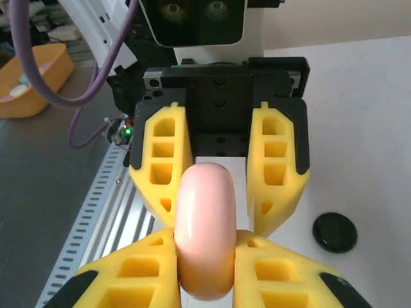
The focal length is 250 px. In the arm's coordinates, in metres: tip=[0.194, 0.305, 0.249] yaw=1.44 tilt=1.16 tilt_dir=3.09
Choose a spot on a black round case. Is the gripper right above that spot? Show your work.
Black round case: pixel (335, 232)
Where the gripper would land: (207, 244)
Offset right in the image ≈ 0.115 m
Offset up in the image ≈ 0.084 m
Image right, in the arm's axes = (cos(yaw), sin(yaw)) = (cos(1.44), sin(1.44)) = (0.130, 0.991)
Image up, in the arm's axes = (-sin(yaw), cos(yaw)) = (-0.991, 0.130)
Move = offset right × image right + offset up × image up = 0.115 × (0.130, 0.991) + 0.084 × (-0.991, 0.130) = (-0.068, 0.125) m
New position = tip + move = (0.194, 0.305) + (-0.068, 0.125) = (0.126, 0.430) m
Distance to move = √((-0.068)² + 0.125²) = 0.142 m
Lined up (within 0.02 m)? 0.142 ≥ 0.02, so no
